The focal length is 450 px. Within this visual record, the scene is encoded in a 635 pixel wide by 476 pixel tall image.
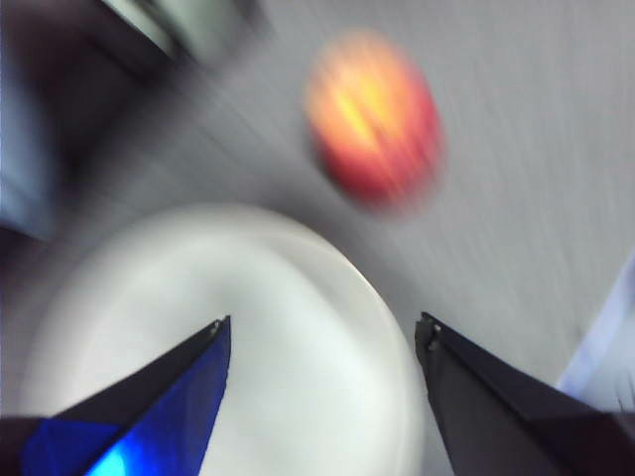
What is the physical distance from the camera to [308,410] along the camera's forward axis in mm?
245

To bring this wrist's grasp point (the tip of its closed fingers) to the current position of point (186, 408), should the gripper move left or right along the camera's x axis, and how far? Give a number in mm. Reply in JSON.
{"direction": "left", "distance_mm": 30}

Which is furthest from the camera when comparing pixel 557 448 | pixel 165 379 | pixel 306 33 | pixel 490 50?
pixel 306 33

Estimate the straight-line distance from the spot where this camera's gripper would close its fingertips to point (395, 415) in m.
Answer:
0.130

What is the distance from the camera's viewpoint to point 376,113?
0.230 m

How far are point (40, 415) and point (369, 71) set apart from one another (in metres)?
0.279

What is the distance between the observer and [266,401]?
0.817ft

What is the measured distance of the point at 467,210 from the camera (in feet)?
0.899

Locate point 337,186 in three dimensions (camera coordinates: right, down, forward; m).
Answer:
(0.008, -0.034, 0.291)

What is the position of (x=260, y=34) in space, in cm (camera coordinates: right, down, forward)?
(-4.8, -15.1, 33.4)

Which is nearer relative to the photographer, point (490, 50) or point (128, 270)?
point (128, 270)

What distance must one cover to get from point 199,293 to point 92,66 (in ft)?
0.550

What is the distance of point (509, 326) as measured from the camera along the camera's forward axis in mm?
249

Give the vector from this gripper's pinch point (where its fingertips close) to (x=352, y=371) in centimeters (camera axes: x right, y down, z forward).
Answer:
(1.5, 4.6, 11.5)

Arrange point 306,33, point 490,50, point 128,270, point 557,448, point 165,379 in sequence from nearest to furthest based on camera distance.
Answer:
point 557,448, point 165,379, point 128,270, point 490,50, point 306,33

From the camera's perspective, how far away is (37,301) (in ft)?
0.979

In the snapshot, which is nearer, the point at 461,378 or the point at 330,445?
the point at 461,378

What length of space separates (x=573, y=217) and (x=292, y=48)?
0.220 metres

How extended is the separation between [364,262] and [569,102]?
0.163 m

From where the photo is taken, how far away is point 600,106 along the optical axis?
0.919 ft

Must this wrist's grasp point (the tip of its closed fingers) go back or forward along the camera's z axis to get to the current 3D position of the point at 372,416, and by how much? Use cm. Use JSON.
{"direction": "forward", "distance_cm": 10.7}

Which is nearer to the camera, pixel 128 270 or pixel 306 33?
pixel 128 270

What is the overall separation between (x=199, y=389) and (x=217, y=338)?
1.4 cm

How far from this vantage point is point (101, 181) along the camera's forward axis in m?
0.318

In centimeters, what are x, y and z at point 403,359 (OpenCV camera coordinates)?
(4.3, 6.6, 24.7)

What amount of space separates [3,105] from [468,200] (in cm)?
27.3

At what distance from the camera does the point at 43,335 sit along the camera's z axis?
29.1 centimetres
